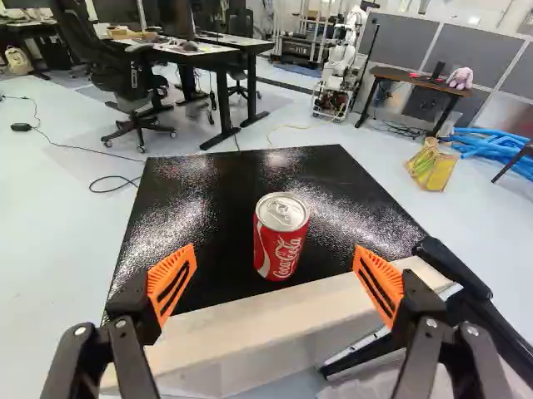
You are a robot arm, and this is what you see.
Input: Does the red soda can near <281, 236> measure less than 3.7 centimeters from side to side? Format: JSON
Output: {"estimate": false}
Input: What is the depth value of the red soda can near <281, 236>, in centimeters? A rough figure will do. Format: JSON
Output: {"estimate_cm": 19}
